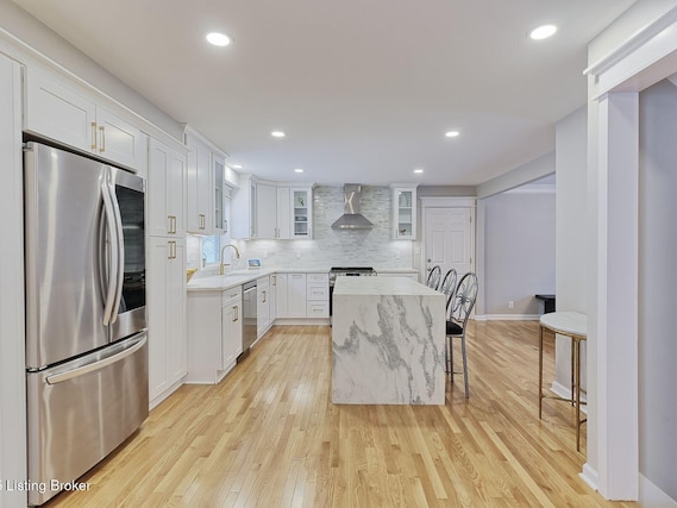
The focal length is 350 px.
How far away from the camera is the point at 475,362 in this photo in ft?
13.0

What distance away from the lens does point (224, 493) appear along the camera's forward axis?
5.94 ft

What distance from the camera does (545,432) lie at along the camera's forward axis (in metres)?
2.42

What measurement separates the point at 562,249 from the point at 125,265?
3.42 metres

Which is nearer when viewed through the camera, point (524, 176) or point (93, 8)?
point (93, 8)

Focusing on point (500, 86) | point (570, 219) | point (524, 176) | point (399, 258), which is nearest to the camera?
point (500, 86)

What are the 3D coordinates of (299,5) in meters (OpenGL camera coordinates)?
(-0.18, 1.16, -1.65)

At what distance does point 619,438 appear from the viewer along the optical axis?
177cm

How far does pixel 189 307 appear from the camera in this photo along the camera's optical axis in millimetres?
3282

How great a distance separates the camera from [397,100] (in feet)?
8.89

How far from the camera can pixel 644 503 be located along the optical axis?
5.68 feet

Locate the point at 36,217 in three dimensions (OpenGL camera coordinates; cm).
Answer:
(-137, 17, -161)

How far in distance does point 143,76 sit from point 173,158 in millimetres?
738

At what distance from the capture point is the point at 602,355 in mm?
1802

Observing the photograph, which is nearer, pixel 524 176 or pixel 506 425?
pixel 506 425

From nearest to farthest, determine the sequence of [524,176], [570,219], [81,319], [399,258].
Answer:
1. [81,319]
2. [570,219]
3. [524,176]
4. [399,258]

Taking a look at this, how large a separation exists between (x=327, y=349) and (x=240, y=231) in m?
2.29

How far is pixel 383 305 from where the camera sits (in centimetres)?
288

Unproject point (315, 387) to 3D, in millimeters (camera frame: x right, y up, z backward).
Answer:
(-205, -1214, -3225)

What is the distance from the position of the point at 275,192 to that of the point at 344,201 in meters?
1.21

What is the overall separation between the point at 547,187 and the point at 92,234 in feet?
22.2

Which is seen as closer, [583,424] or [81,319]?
[81,319]

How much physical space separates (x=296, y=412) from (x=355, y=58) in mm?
2491
